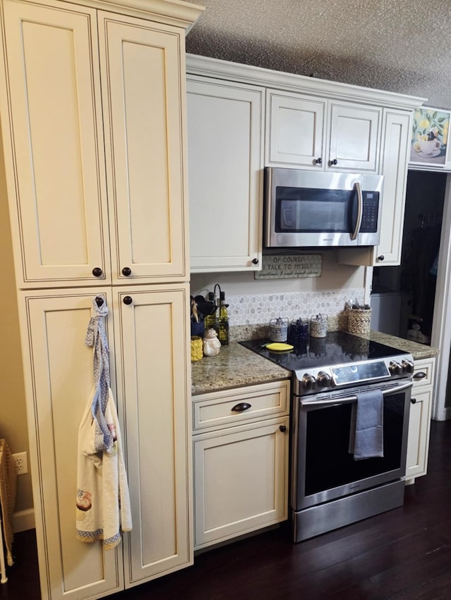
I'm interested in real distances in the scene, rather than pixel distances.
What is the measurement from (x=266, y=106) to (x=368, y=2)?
0.60m

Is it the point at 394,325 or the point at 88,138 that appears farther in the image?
the point at 394,325

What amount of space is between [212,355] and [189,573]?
41.1 inches

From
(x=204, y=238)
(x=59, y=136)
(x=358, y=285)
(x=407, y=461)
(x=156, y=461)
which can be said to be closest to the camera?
(x=59, y=136)

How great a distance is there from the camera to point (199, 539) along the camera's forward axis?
72.1 inches

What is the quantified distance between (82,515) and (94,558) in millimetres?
251

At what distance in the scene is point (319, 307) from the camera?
107 inches

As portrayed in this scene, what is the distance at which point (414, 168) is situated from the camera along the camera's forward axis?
9.05 ft

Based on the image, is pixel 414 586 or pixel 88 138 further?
pixel 414 586

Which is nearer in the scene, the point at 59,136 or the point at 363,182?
the point at 59,136

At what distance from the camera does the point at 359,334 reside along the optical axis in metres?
2.64

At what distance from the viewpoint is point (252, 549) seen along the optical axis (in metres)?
1.97

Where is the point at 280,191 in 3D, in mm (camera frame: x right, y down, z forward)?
(296, -581, 2057)

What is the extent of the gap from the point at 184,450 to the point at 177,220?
3.23ft

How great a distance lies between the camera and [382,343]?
245cm

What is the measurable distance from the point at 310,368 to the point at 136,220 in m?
1.09

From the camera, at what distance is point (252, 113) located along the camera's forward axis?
6.50ft

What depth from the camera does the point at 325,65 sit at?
86.4 inches

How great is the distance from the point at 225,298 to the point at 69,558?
149 centimetres

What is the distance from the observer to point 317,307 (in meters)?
2.71

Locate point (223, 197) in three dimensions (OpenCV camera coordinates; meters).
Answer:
(-0.01, -0.53, 1.99)

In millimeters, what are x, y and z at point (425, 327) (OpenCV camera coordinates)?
(2088, 286, 4004)

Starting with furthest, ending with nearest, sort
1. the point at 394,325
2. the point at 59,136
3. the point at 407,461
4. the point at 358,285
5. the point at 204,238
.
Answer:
1. the point at 394,325
2. the point at 358,285
3. the point at 407,461
4. the point at 204,238
5. the point at 59,136
